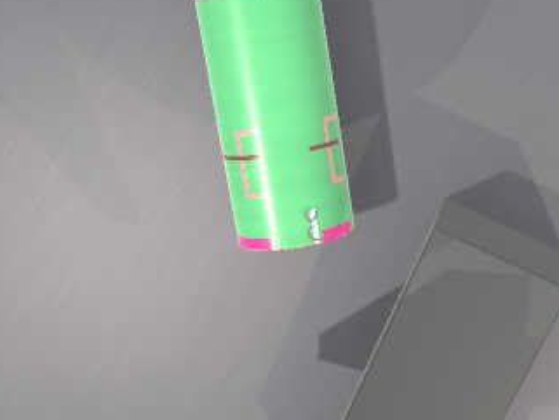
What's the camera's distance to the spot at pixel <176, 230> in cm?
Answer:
17.5
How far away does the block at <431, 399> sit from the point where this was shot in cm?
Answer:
14.6
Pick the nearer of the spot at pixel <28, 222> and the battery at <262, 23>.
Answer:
battery at <262, 23>
